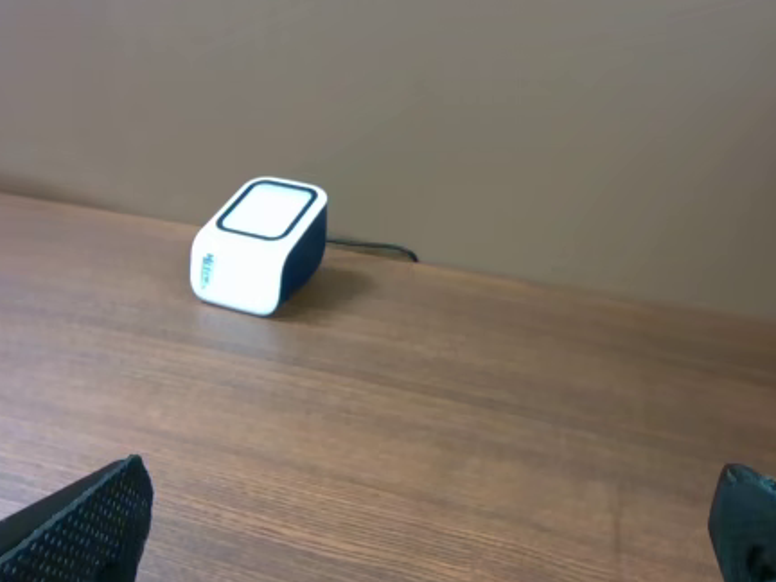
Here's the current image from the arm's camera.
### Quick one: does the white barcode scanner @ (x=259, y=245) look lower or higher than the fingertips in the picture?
higher

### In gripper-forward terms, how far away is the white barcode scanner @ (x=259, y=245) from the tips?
38.8 centimetres

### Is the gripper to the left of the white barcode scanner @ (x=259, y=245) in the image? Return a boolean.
false

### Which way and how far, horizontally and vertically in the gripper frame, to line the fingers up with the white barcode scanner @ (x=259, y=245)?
14.9 centimetres left, 11.0 centimetres down

